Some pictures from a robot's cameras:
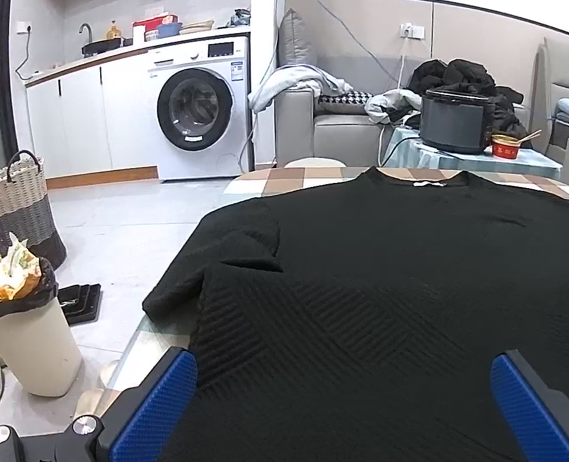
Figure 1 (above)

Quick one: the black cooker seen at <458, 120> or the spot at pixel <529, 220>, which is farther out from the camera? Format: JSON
{"answer": "black cooker seen at <458, 120>"}
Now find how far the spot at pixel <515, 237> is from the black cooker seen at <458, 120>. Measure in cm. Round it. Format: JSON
{"answer_cm": 99}
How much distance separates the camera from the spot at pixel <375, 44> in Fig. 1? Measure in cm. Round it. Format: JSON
{"answer_cm": 238}
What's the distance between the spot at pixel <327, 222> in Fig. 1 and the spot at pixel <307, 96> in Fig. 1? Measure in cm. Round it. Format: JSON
{"answer_cm": 164}
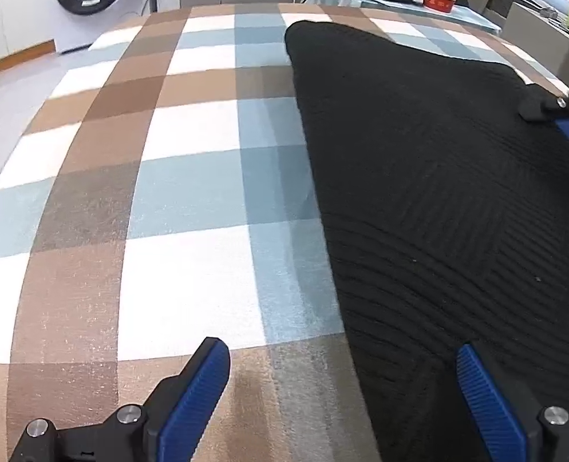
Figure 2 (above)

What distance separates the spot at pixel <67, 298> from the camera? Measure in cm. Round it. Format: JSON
{"answer_cm": 17}
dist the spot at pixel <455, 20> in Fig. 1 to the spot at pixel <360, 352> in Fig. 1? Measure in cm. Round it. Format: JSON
{"answer_cm": 294}
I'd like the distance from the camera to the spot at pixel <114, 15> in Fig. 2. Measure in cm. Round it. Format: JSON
{"answer_cm": 169}
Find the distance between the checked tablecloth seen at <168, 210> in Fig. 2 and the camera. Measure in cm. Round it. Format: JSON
{"answer_cm": 21}
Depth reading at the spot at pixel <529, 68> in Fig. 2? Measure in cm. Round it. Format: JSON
{"answer_cm": 46}
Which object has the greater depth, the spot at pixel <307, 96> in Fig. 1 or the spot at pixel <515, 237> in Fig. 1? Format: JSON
{"answer": "spot at pixel <307, 96> in Fig. 1"}
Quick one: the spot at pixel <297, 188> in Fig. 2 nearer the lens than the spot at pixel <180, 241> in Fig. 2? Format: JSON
{"answer": false}
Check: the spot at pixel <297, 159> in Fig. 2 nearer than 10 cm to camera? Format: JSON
{"answer": false}
